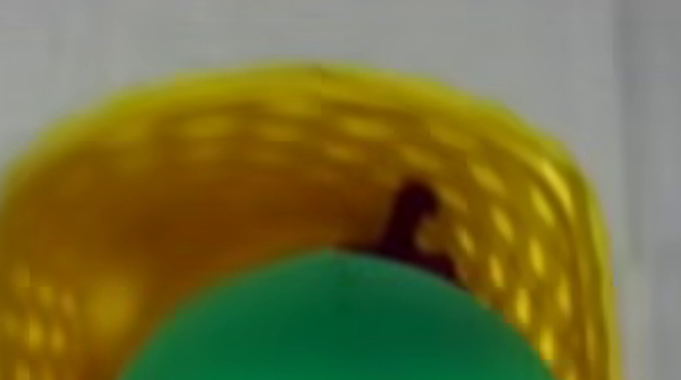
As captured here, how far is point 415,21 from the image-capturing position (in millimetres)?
369

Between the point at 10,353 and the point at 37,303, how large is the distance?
2.7 centimetres

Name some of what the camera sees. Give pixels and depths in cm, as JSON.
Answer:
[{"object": "yellow basket", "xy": [48, 283], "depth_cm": 24.6}]

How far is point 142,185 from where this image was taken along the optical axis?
270 millimetres

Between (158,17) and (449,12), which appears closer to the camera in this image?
(158,17)

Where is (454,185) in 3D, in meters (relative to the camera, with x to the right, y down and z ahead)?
(0.038, -0.002, 0.292)

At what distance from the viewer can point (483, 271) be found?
29.7cm

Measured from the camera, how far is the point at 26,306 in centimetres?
22.4

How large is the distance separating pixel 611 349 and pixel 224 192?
0.451ft

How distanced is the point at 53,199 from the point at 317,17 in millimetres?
161

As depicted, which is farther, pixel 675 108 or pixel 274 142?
pixel 675 108

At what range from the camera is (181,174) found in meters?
0.276

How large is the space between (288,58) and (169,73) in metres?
0.048

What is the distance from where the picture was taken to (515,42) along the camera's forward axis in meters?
0.378

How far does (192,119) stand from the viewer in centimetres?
24.5

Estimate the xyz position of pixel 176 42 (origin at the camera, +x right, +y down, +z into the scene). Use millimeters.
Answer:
(-65, -59, 344)

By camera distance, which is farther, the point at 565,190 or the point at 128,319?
the point at 128,319

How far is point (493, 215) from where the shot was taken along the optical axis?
28.9 cm
